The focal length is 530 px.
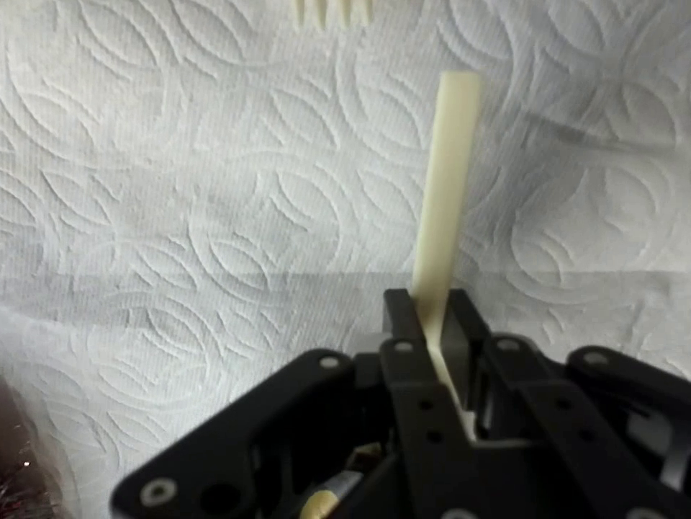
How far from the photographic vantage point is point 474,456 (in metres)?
0.09

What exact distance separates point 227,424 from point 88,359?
13.6cm

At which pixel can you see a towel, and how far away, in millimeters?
(192, 216), 181 millimeters

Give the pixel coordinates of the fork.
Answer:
[321,9]

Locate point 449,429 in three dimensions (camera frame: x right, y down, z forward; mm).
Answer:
(18, 29, 91)

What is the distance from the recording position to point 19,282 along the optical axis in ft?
0.64

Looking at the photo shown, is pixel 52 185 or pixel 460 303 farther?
pixel 52 185

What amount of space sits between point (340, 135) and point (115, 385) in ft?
0.45

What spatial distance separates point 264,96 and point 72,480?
0.639 ft

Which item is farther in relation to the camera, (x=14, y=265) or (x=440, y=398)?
(x=14, y=265)

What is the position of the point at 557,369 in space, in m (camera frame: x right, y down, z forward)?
(0.050, 0.026, 0.125)

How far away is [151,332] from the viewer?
20.2cm

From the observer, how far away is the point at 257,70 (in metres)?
0.16

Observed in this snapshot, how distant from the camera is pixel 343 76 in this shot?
16.1 centimetres

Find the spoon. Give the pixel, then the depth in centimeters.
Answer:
[449, 180], 14.6 centimeters

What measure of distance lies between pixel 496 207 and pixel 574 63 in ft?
0.16

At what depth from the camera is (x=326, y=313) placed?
7.72 inches

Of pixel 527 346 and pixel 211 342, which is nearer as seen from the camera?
pixel 527 346

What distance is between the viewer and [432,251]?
156mm

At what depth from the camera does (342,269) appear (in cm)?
18.8
